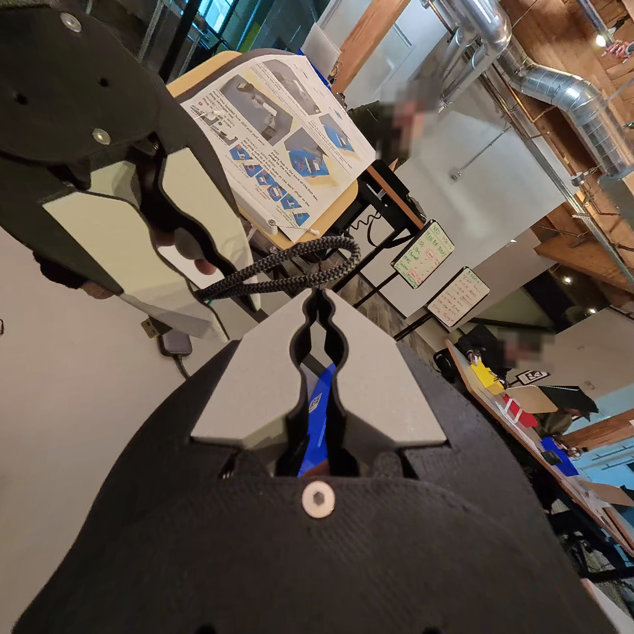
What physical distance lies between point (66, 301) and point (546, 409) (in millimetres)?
2935

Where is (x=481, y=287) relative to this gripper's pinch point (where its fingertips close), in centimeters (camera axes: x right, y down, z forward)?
(97.5, -16.1, 142.7)

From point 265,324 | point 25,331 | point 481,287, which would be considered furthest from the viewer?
point 481,287

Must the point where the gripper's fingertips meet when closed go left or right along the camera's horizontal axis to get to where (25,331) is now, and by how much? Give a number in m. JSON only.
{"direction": "left", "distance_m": 0.299}

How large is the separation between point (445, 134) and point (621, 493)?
441.6cm

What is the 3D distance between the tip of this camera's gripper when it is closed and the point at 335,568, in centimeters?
12.3

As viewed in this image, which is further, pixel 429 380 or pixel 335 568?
pixel 429 380

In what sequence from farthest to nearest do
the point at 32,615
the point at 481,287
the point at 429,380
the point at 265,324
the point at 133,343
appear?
1. the point at 481,287
2. the point at 133,343
3. the point at 265,324
4. the point at 429,380
5. the point at 32,615

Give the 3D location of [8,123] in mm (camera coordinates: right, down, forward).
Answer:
(-108, -67, 93)

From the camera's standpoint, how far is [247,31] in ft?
13.172

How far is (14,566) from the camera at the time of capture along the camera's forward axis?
0.607 feet

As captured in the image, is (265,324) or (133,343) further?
(133,343)

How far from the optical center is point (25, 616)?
0.040m

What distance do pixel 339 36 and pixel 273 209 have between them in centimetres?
406.2

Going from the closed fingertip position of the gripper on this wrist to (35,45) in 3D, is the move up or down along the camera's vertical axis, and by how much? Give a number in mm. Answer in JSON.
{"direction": "up", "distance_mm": 85}

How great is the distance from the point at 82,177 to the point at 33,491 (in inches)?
10.09

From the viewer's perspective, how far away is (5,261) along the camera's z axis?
0.983 ft

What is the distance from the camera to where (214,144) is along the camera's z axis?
0.442 meters

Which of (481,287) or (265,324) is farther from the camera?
(481,287)

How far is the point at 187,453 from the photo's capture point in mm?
61

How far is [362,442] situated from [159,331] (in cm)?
15.1

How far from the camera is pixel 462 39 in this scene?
2.421 metres

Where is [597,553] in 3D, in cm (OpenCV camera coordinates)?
(337.3, 284.9, 319.9)

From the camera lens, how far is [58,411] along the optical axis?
0.825 feet

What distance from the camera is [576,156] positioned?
3.275 meters

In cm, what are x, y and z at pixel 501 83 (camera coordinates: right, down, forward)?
(221.1, -280.0, 318.8)
